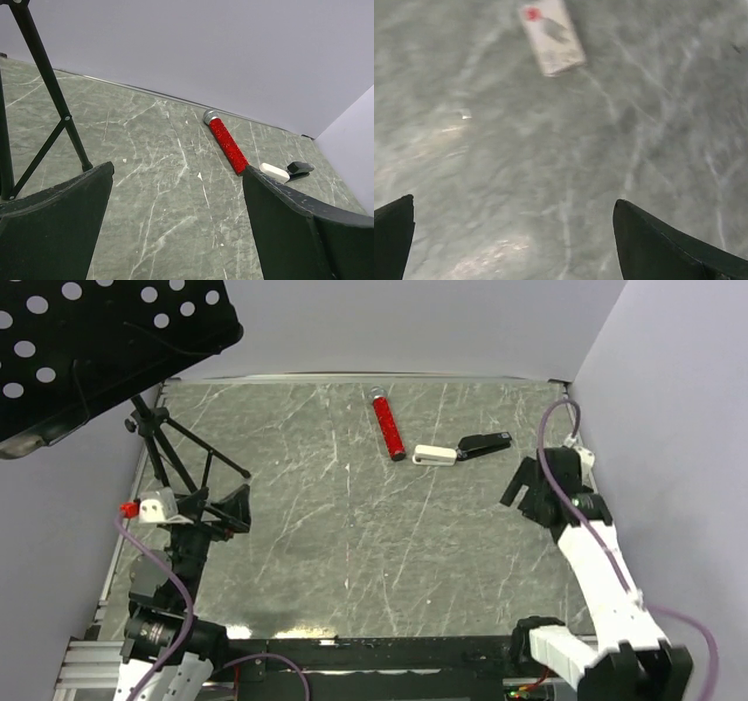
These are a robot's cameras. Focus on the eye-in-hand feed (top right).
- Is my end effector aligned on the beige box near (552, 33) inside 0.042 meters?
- yes
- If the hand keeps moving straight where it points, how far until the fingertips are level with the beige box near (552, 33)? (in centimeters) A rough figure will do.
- 16 centimeters
